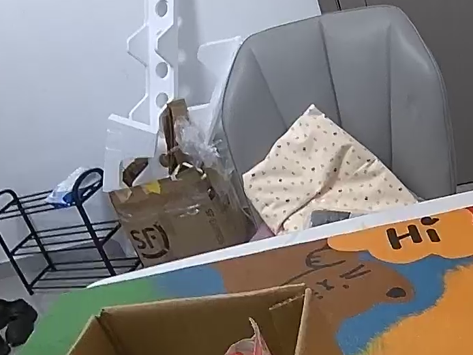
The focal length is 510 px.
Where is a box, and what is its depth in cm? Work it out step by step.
Position in the image: (168, 218)
Edge pixels: (126, 232), (231, 200)
Size in the image = √((231 − 126)² + (232 − 200)²) = 110 px
Actual size ≈ 43.0 cm
Depth = focal length × actual size ÷ size in the image = 510 × 43.0 ÷ 110 = 199.4 cm
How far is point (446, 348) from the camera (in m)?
0.355
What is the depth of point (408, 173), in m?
1.003
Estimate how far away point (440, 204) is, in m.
0.529
